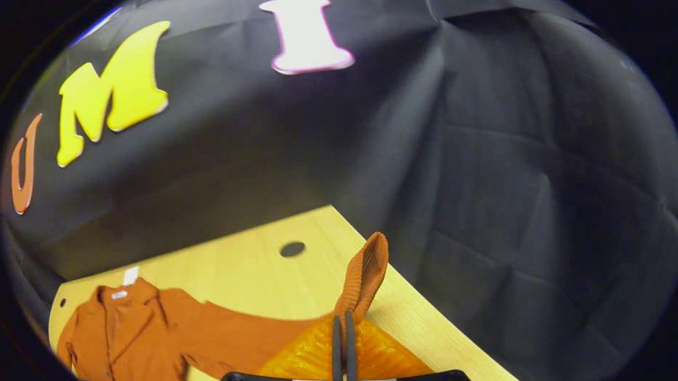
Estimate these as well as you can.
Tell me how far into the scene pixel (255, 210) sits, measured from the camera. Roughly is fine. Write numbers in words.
fifty-three centimetres
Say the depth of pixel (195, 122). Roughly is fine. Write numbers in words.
thirty-seven centimetres
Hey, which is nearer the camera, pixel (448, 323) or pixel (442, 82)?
pixel (448, 323)
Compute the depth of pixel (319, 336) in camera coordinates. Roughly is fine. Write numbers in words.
ten centimetres
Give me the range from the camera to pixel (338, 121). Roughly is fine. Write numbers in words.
fifty-one centimetres
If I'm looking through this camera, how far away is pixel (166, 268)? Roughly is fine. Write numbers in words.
forty-one centimetres
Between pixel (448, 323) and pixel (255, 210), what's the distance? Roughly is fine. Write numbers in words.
forty-eight centimetres
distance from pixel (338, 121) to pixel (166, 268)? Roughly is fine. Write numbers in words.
fifty-seven centimetres
